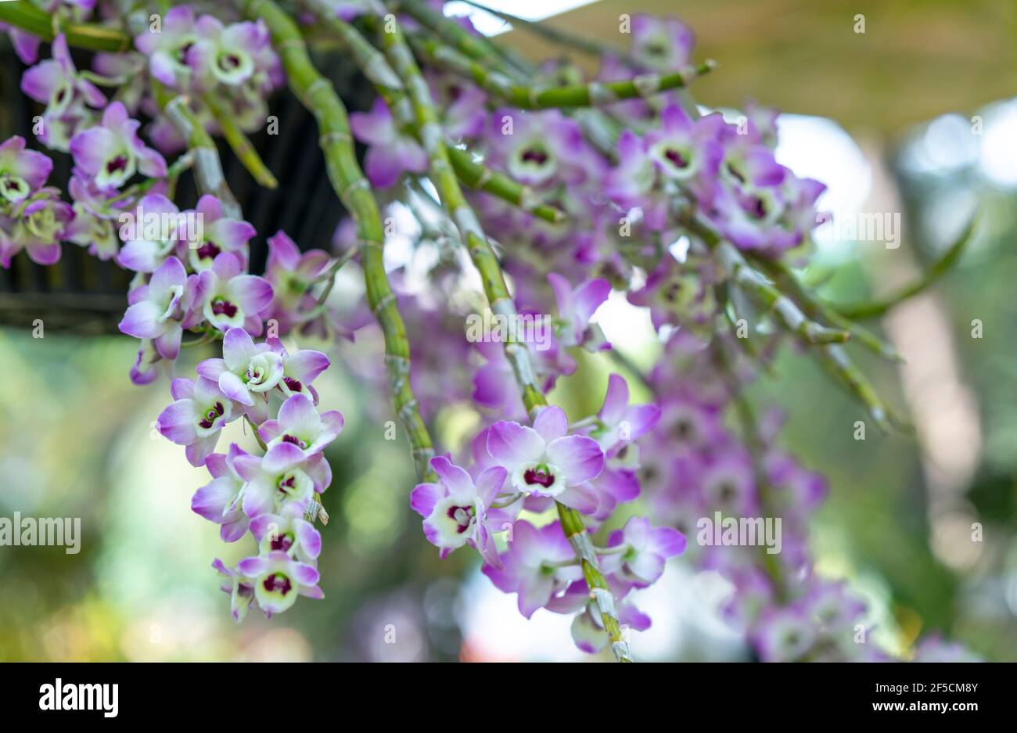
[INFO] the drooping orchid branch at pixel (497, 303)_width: 0.011 meters
